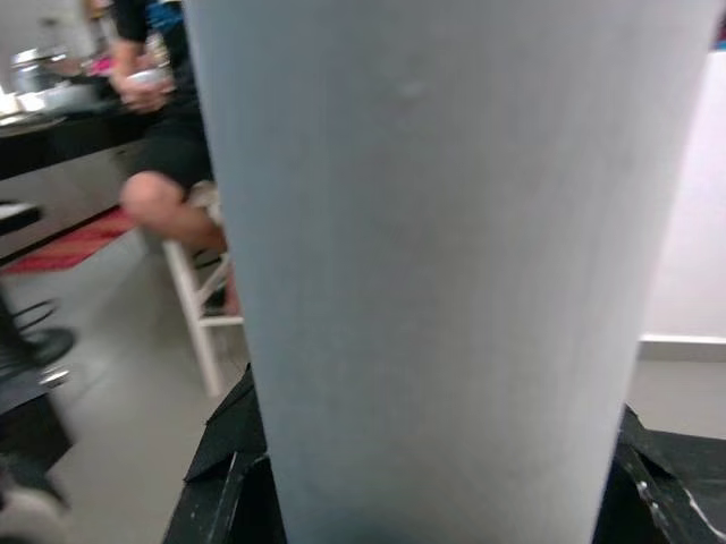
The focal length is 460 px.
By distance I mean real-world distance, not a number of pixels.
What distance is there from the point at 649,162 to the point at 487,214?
0.055 ft

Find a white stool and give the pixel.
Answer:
[199, 306]

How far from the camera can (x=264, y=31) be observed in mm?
41

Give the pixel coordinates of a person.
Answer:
(170, 146)

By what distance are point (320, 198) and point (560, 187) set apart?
2.3 centimetres

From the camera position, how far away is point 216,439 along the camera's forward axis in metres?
0.07

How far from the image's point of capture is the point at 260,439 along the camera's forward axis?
6.7cm

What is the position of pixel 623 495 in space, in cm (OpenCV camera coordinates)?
(3.5, 3.1, 6.2)

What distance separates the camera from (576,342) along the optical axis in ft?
0.16

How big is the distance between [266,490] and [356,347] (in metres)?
0.03

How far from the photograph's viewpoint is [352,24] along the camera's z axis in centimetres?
3.9

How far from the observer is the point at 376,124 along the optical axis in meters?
0.04

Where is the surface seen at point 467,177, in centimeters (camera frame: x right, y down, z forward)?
(1.0, -0.8, 4.3)

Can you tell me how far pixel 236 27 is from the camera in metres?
0.04

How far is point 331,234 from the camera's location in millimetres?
47
